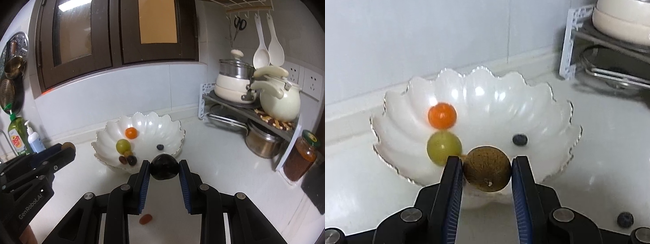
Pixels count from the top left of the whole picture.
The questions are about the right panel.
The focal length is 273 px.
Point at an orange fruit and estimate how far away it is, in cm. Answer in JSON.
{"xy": [442, 116], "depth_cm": 42.4}
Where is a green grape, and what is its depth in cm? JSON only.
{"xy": [443, 147], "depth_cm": 34.7}
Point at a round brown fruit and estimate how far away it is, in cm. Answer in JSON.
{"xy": [486, 169], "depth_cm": 12.0}
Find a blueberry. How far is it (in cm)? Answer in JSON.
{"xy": [519, 140], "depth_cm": 40.1}
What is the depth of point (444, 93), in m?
0.468
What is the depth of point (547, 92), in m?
0.437
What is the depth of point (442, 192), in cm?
9.3
